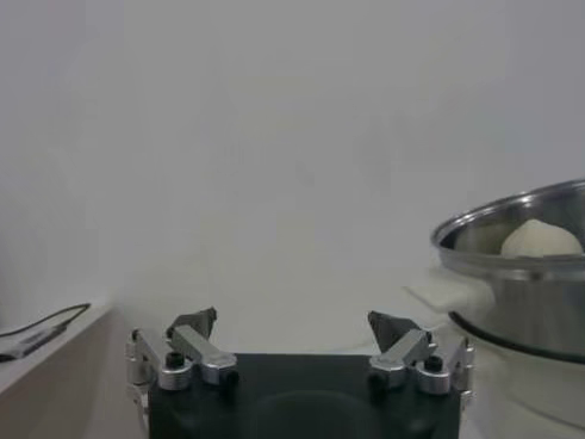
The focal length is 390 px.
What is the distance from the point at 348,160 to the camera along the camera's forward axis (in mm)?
660

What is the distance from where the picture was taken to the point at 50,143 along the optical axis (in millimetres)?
657

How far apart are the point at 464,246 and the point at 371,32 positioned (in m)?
0.386

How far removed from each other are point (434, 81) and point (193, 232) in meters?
0.472

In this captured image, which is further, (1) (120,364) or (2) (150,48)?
(1) (120,364)

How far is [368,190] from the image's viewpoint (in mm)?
665

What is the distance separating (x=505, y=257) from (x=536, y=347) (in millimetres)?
70

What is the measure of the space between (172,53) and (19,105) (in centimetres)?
28.1

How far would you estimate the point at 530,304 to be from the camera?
0.936 feet

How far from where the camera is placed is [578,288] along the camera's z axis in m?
0.259

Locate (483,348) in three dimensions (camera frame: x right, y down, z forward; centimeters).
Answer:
(16.0, 10.8, 33.3)

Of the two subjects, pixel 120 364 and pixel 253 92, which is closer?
pixel 253 92

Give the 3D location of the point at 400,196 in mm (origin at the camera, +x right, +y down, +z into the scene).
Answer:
(182, -39, 666)

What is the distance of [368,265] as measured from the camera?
2.224 ft

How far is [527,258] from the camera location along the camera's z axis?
0.912ft

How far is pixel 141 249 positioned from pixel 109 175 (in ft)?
0.455

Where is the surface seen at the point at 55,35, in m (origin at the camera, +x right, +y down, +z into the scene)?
(-0.398, -0.308, 0.638)

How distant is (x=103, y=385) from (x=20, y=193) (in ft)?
1.234

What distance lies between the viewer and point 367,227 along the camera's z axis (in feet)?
2.202

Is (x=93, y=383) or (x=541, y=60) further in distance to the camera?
(x=93, y=383)

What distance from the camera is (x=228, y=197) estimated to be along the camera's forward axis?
26.23 inches
